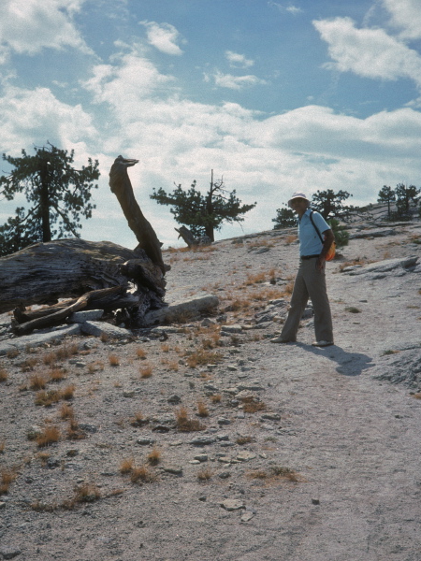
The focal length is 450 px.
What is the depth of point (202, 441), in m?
5.625
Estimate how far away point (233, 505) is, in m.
4.250
